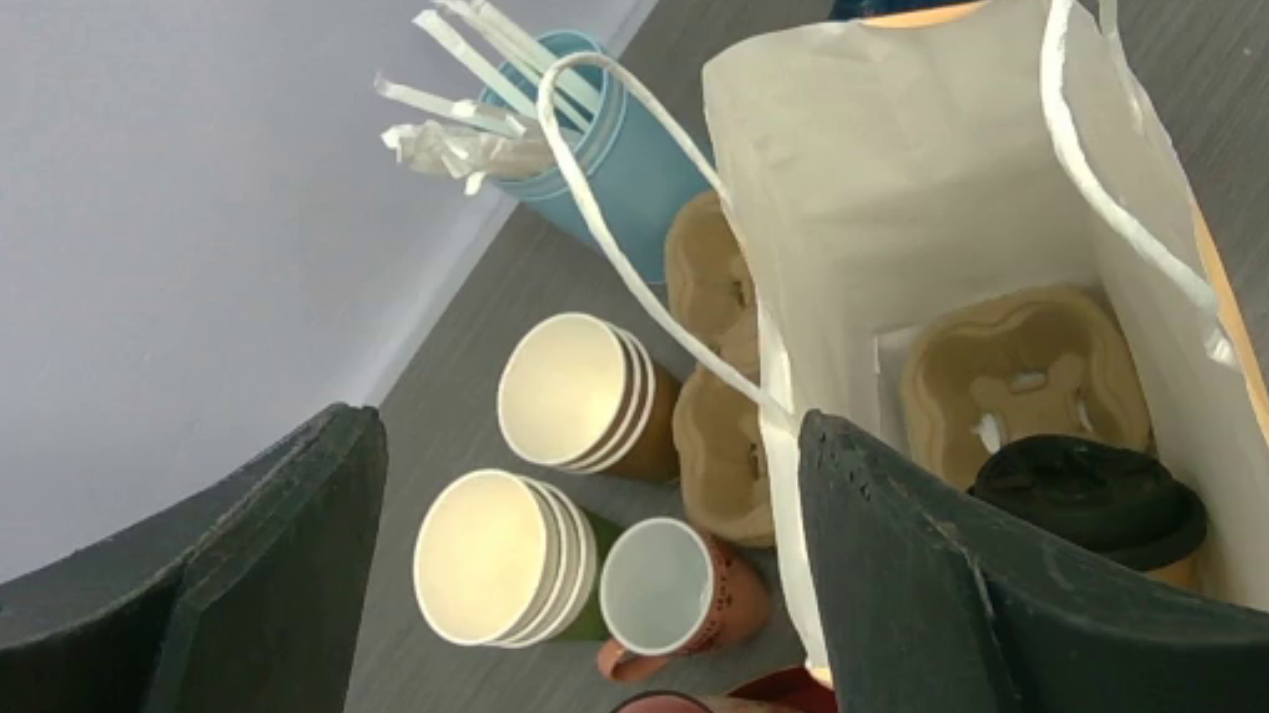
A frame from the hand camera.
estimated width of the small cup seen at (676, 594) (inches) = 3
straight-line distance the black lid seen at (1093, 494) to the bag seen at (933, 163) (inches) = 5
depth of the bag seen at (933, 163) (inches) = 15
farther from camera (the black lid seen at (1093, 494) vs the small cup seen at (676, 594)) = small cup
